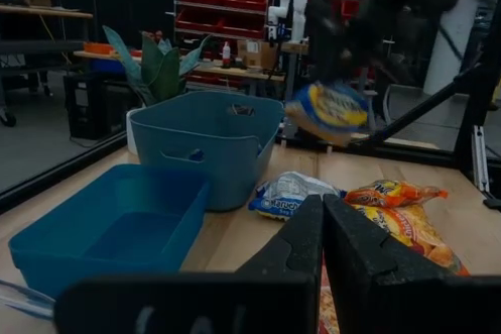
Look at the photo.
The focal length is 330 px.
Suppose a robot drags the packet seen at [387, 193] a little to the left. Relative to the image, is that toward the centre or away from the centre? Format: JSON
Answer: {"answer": "toward the centre"}
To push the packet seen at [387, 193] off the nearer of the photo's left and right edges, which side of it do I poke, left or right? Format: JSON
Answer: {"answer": "left"}
